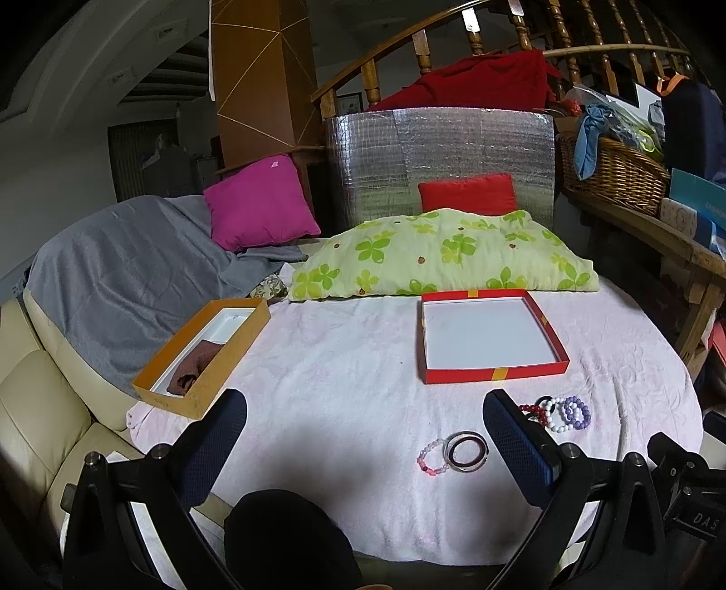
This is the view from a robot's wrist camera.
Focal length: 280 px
Operator: Distance to the clover-print cushion at [445, 254] exceeds distance to the orange box at [200, 359] by how much in mm? Use a full sentence.
Robot: Compared with the orange box at [200, 359], the clover-print cushion at [445, 254] is farther from the lens by 191 mm.
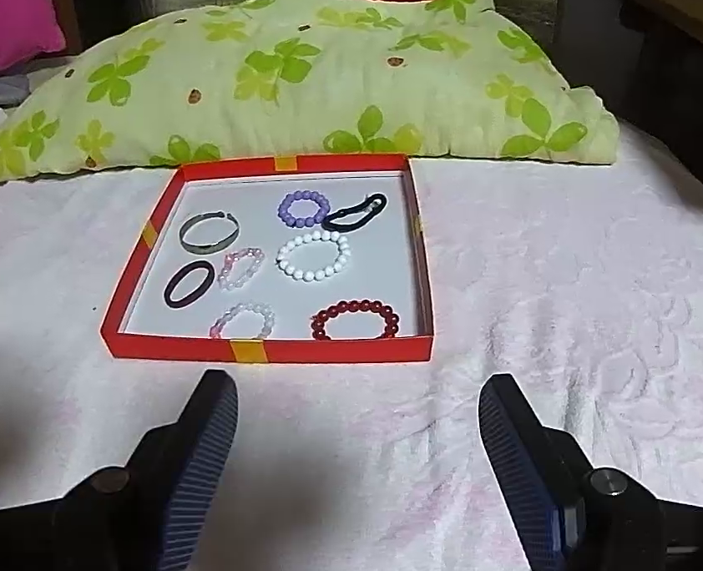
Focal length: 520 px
Operator: Distance to the spot at [102, 22] exceeds distance to the spot at [52, 201] by how much in mm? Use a full sentence.
Robot: Compared with the spot at [52, 201], the spot at [102, 22] is farther from the lens by 417 mm.
